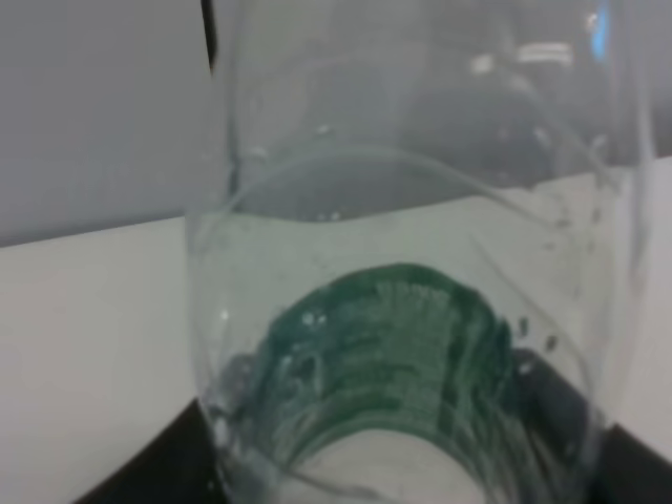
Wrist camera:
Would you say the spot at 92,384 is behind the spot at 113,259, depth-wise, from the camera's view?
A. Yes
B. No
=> B
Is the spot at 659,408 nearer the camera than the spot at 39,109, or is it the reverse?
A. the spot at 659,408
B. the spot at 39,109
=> A
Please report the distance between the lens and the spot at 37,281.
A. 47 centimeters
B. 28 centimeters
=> B
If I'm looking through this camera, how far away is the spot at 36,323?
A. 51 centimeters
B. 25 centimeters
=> B
